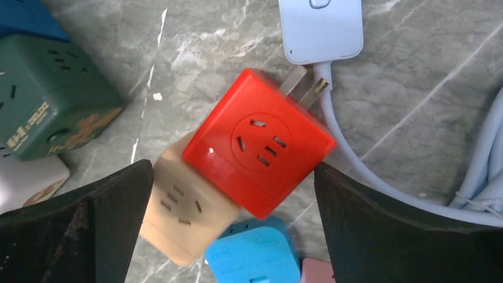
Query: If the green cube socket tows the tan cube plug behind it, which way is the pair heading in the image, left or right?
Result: left
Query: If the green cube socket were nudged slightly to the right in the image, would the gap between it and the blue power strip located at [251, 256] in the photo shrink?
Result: yes
